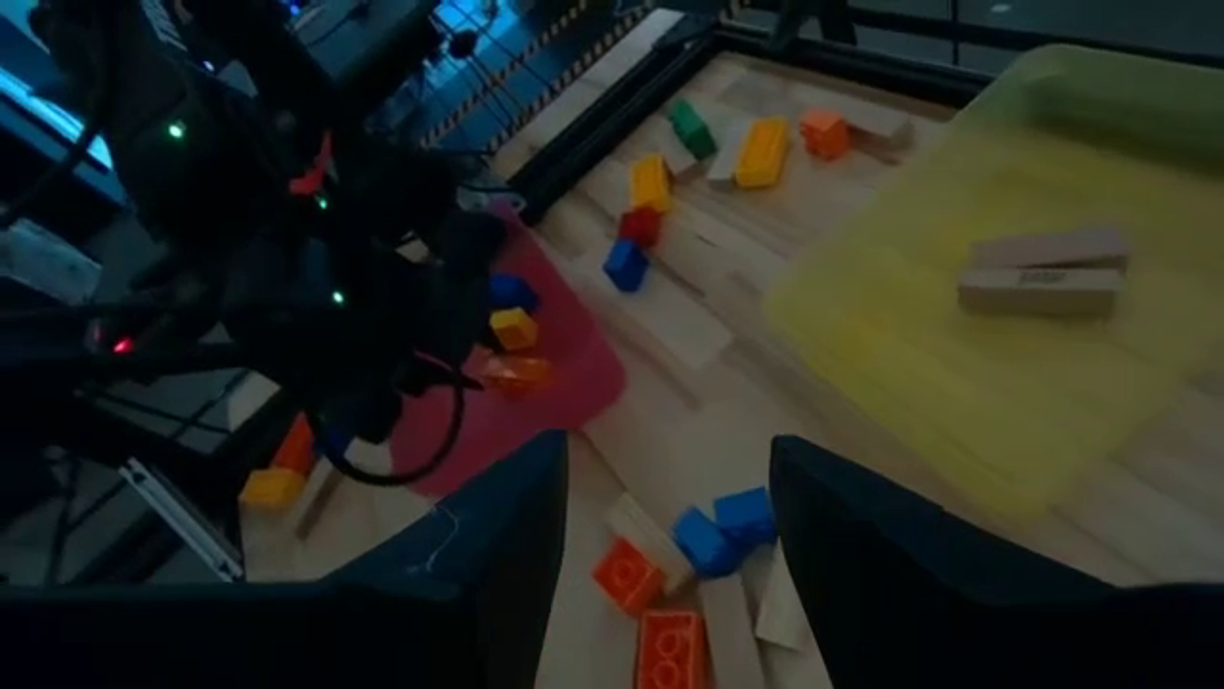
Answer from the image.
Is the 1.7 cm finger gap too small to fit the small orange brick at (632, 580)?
yes
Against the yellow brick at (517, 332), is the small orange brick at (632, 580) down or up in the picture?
down
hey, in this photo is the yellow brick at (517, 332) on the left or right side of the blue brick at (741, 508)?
left
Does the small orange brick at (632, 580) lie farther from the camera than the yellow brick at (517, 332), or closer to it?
closer
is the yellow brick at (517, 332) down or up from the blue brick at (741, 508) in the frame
up
